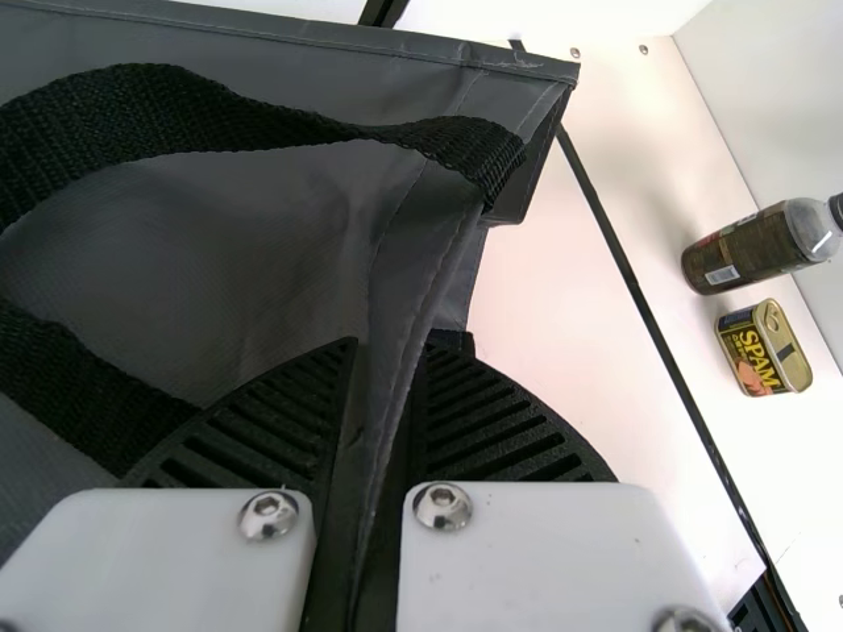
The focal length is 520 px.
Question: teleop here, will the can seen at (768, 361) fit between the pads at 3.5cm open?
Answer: nope

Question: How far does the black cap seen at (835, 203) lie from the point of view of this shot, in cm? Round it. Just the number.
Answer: 47

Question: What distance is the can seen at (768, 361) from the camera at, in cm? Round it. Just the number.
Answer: 53

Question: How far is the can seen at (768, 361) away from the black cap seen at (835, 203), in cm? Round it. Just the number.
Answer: 17

